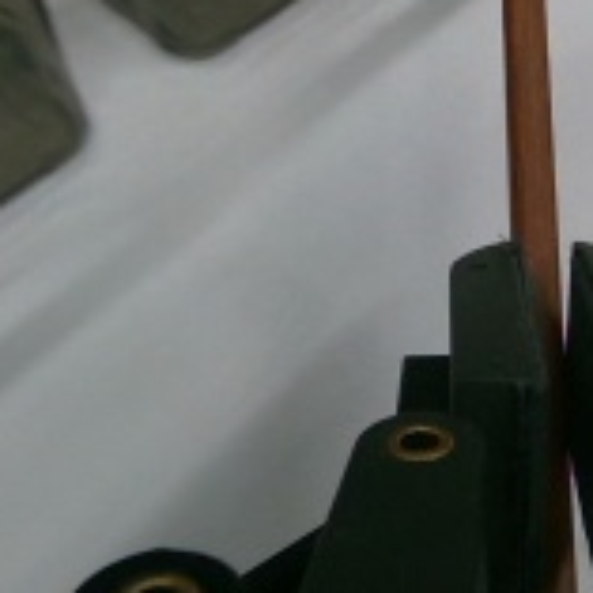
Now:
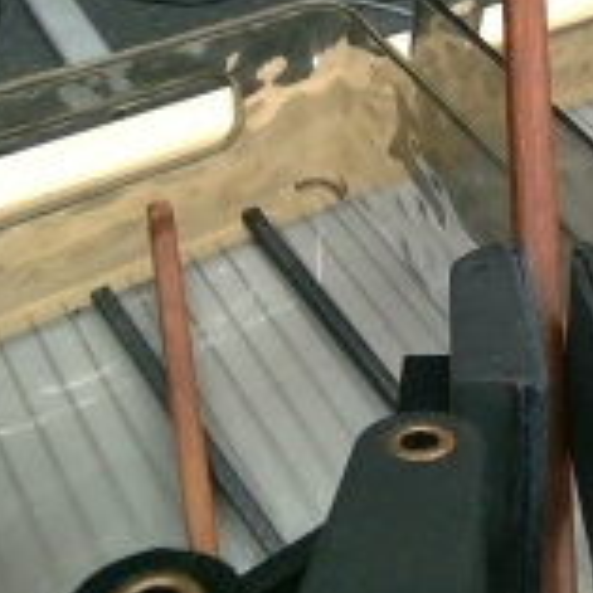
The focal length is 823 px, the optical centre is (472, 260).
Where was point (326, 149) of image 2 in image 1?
out of view
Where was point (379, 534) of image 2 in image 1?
on the gripper
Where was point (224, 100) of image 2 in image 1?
out of view
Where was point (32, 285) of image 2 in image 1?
out of view
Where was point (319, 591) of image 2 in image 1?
on the gripper
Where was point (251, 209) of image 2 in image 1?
out of view
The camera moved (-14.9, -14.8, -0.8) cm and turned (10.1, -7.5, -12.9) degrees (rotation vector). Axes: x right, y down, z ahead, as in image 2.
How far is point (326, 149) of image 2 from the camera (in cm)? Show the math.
In image 1: out of view, so can't triangulate
Estimated depth ≈ 28.2 cm
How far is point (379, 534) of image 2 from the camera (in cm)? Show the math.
In image 1: it moves with the camera, so can't triangulate
Estimated depth ≈ 6.0 cm
